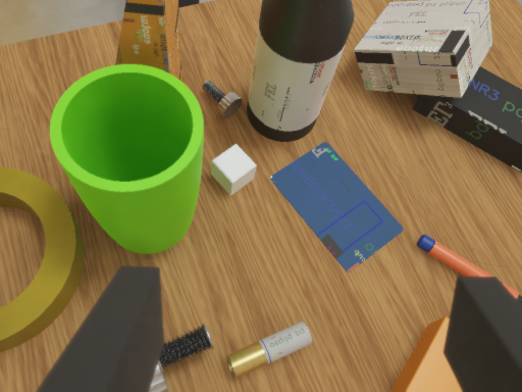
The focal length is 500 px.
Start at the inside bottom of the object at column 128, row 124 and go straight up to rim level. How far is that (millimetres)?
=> Approximately 103 millimeters.
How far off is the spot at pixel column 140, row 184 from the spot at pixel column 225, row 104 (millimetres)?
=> Approximately 147 millimeters.
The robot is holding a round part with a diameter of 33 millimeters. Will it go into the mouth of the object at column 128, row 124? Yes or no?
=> Yes.
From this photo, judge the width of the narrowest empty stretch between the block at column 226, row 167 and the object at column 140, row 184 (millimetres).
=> Approximately 19 millimeters.
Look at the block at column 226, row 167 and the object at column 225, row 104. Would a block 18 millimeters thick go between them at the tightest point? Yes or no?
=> Yes.
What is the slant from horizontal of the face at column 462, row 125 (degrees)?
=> Approximately 90 degrees.
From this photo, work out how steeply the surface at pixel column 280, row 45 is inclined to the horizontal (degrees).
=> Approximately 90 degrees.
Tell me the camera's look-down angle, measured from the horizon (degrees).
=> Approximately 64 degrees.
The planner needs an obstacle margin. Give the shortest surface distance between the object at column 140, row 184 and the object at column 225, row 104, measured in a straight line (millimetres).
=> Approximately 57 millimeters.
